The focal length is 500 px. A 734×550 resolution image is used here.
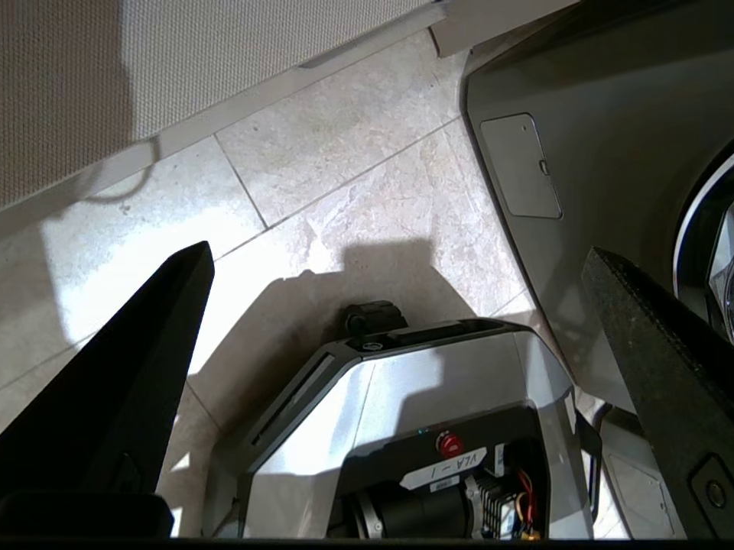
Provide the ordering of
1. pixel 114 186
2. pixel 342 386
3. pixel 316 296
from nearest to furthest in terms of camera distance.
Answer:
pixel 342 386, pixel 114 186, pixel 316 296

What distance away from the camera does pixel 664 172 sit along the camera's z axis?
55.0cm

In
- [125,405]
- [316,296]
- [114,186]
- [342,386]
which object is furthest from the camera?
[316,296]

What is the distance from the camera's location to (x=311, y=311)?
2.414ft

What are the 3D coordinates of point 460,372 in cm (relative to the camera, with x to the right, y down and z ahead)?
(10.1, 10.6, 54.7)

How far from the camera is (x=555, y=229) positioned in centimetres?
74.9

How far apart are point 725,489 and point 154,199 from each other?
63.8 cm

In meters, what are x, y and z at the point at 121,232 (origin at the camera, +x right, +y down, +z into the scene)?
(-0.302, -0.052, 0.604)

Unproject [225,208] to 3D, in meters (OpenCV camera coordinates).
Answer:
(-0.189, -0.088, 0.658)

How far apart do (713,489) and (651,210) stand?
0.588 meters

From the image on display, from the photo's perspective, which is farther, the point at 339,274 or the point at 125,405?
the point at 339,274

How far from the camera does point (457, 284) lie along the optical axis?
843mm

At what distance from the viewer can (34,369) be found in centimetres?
58.1

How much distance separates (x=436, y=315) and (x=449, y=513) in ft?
1.009

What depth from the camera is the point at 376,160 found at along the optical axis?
0.747 meters

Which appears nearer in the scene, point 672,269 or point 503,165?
point 672,269

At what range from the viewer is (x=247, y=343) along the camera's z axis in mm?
700

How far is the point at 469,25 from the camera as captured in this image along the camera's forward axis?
0.681 metres

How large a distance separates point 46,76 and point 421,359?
40.9cm

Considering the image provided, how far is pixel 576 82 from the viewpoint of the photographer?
588 mm

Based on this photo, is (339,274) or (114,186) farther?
(339,274)

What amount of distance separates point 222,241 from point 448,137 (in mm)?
388

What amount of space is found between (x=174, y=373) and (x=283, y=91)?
0.596 meters
